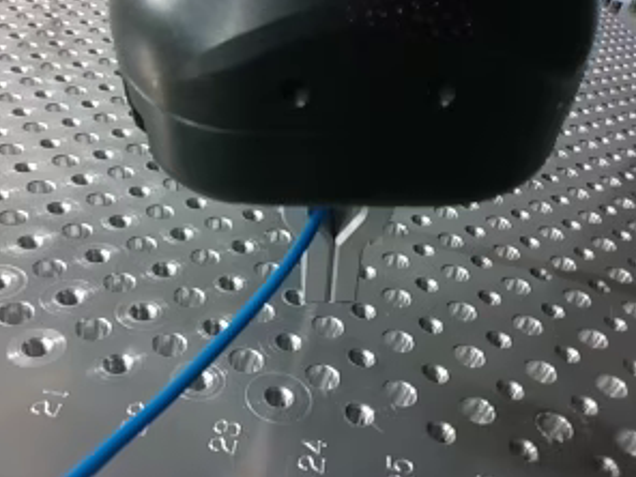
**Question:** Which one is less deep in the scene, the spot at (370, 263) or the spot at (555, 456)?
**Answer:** the spot at (555, 456)

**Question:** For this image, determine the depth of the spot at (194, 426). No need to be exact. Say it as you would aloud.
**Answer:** one hundred forty-six millimetres

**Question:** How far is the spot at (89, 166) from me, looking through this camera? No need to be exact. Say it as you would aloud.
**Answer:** two hundred thirty-one millimetres

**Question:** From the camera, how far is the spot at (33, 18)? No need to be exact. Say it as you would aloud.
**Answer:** three hundred forty-six millimetres

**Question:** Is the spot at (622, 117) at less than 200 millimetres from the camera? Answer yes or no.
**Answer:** no

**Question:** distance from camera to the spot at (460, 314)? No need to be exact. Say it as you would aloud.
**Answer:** two hundred two millimetres

